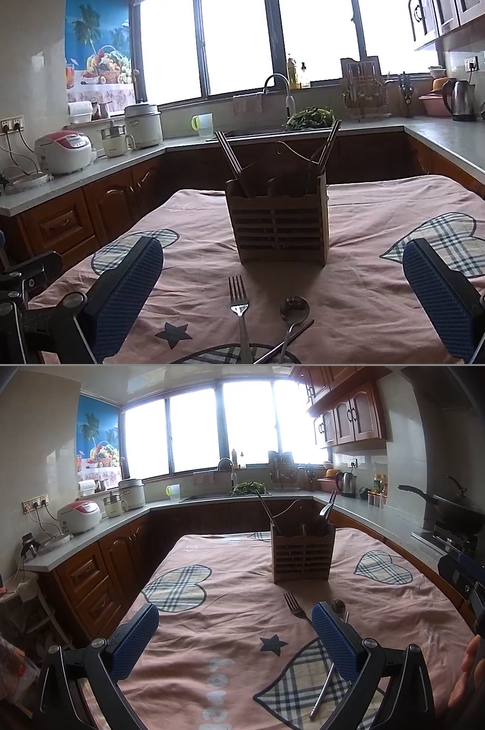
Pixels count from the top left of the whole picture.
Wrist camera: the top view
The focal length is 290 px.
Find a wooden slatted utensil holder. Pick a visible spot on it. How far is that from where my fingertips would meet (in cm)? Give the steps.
Where the fingertips would meet: at (283, 234), depth ≈ 12.9 cm
Wooden slatted utensil holder: at (281, 226), depth ≈ 42.5 cm
Forward = object depth - fingertip depth = 42.5 - 12.9 = 29.6 cm
Right of the fingertips ≈ -0.1 cm
Down from the fingertips ≈ 7.1 cm
Total distance = √(forward² + right² + down²) = √(29.6² + (-0.1)² + 7.1²) = 30.4 cm
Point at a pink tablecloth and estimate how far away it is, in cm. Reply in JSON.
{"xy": [369, 349], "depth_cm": 23.5}
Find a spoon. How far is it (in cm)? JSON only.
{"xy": [296, 309], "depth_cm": 30.2}
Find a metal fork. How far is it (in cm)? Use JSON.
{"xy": [240, 321], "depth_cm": 30.8}
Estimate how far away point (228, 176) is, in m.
1.686
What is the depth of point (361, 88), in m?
1.788
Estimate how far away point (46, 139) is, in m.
1.111
